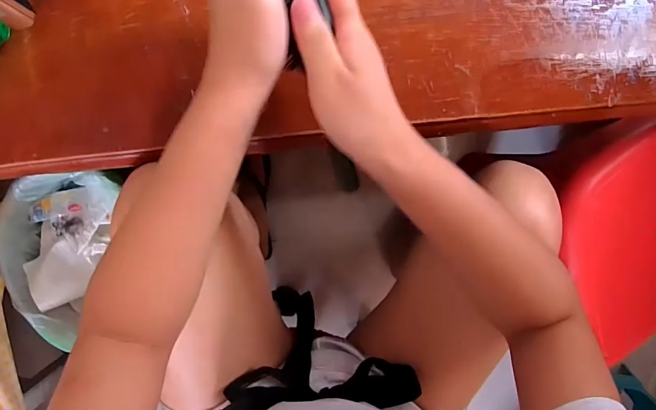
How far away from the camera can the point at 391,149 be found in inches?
10.17

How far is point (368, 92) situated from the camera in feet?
0.809

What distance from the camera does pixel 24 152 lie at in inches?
13.57

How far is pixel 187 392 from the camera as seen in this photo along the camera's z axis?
429 mm

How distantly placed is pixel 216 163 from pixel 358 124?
9.0cm

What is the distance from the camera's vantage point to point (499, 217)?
11.23 inches

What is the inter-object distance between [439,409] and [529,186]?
0.286 meters

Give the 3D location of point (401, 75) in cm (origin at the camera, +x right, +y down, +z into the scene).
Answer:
(6.5, -10.7, 35.5)

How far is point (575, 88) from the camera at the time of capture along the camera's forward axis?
0.368m

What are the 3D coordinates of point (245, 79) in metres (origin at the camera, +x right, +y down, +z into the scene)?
(-0.046, -0.071, 0.236)

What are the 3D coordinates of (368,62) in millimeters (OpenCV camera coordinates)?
(26, -84, 249)

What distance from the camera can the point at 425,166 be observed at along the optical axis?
0.869 ft

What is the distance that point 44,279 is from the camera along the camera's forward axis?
0.541m

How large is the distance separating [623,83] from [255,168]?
0.580 meters

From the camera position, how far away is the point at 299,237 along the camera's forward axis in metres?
0.790
